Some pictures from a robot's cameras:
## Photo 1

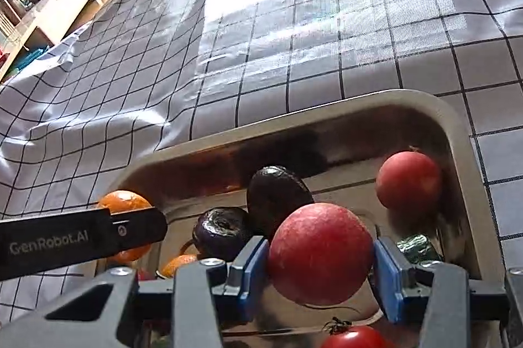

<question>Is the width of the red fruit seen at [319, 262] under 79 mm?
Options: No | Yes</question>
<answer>Yes</answer>
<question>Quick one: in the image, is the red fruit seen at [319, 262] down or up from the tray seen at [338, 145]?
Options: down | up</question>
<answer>down</answer>
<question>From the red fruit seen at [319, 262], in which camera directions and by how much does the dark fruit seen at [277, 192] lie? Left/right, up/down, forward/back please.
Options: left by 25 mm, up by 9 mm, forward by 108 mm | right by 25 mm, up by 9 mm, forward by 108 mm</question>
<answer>left by 25 mm, up by 9 mm, forward by 108 mm</answer>
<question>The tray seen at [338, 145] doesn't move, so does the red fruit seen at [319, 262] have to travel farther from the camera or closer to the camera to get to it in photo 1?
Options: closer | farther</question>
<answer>farther</answer>
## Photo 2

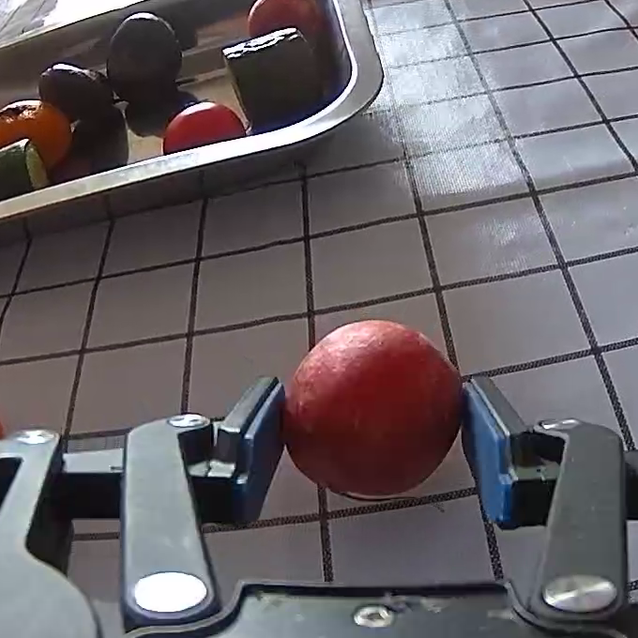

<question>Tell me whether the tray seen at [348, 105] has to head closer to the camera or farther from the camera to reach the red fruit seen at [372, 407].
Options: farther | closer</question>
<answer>closer</answer>
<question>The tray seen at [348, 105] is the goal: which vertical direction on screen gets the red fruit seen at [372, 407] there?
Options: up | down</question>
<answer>up</answer>
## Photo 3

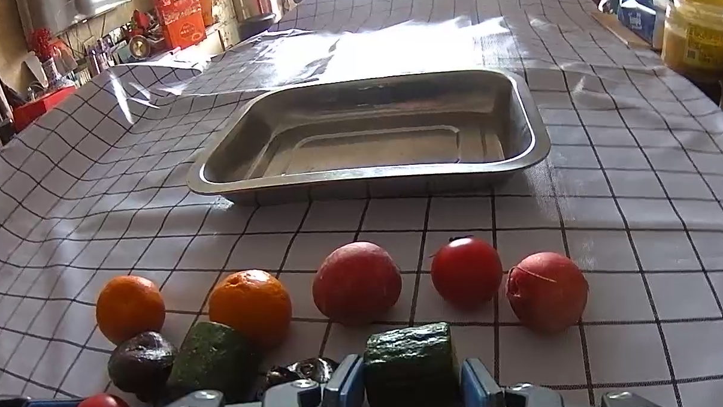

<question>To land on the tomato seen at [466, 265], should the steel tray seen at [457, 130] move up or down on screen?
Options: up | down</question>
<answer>down</answer>
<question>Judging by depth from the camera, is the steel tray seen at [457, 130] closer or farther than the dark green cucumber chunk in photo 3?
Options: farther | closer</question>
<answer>farther</answer>
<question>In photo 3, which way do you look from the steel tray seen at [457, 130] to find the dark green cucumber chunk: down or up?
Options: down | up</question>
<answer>down</answer>
